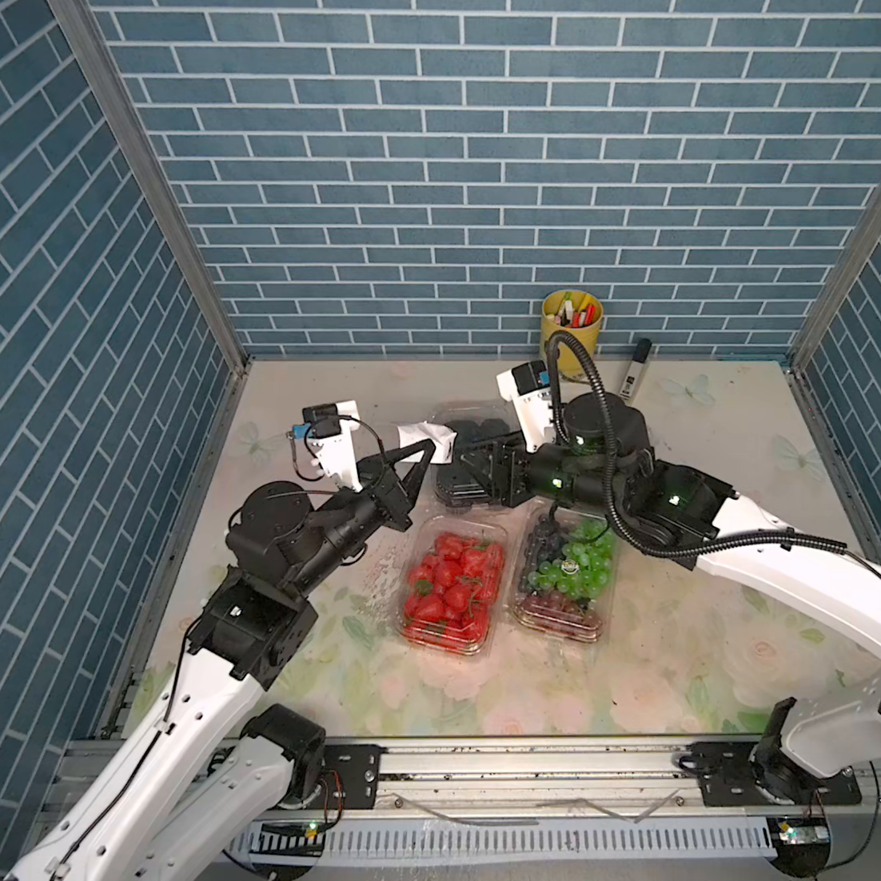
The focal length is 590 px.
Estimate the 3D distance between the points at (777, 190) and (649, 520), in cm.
73.9
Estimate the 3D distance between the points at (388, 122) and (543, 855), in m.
1.01
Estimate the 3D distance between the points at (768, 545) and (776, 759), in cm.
34.1
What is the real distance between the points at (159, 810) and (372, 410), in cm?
76.9
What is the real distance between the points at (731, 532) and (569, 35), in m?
0.69
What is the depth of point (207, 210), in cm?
100.8
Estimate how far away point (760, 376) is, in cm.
123.5
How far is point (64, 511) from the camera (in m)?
0.77
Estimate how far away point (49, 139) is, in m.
0.75
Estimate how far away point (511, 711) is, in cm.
80.8
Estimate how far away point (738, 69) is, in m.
0.85
